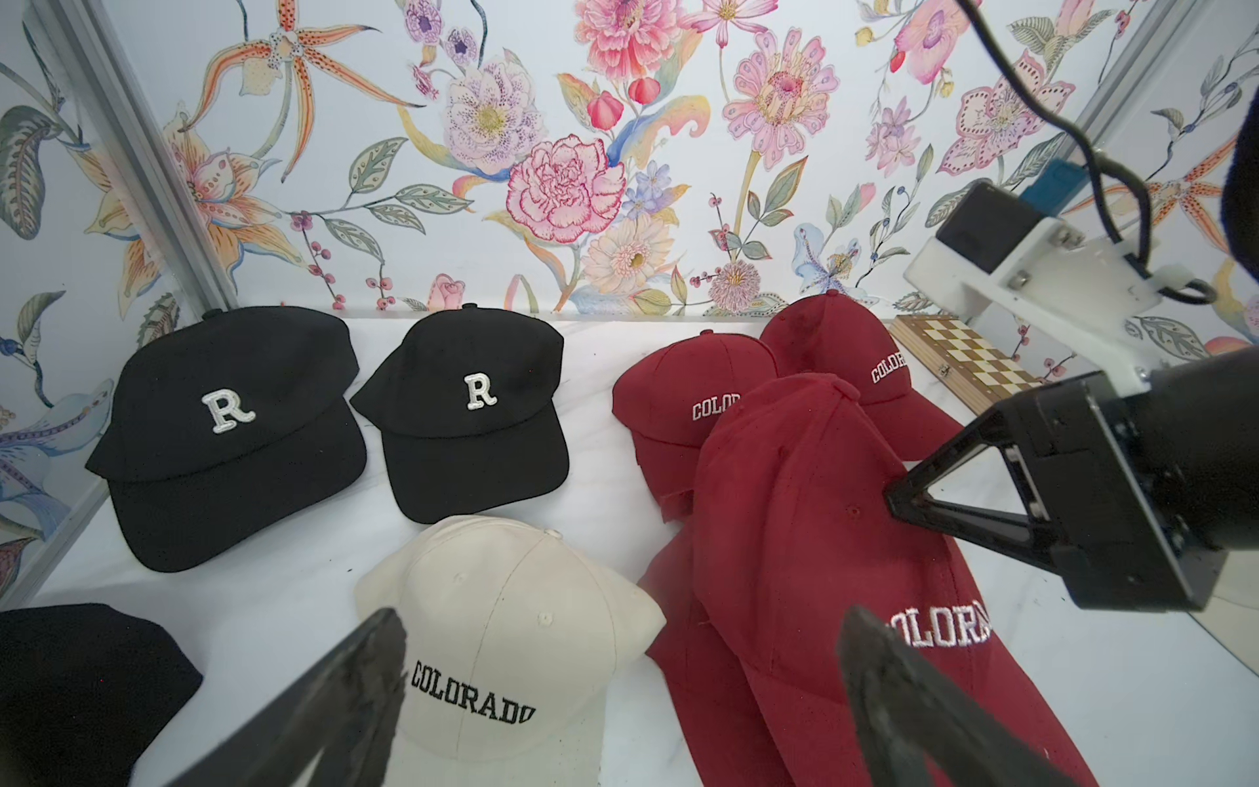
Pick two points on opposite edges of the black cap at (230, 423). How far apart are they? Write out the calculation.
Physical size ≈ 17.9 cm
Edge pixels: (181, 329), (280, 519)
Size in pixels = √((280 − 181)² + (519 − 329)²) = 214 px
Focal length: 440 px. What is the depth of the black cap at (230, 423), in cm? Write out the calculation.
Distance from the camera = focal length × physical size ÷ size in pixels = 440 × 17.9 ÷ 214 = 36.8 cm
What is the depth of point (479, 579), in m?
0.27
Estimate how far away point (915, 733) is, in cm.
7.2
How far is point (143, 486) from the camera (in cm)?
35.6
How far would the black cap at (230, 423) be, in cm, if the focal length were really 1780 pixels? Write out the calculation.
Distance from the camera = focal length × physical size ÷ size in pixels = 1780 × 17.9 ÷ 214 = 148.9 cm
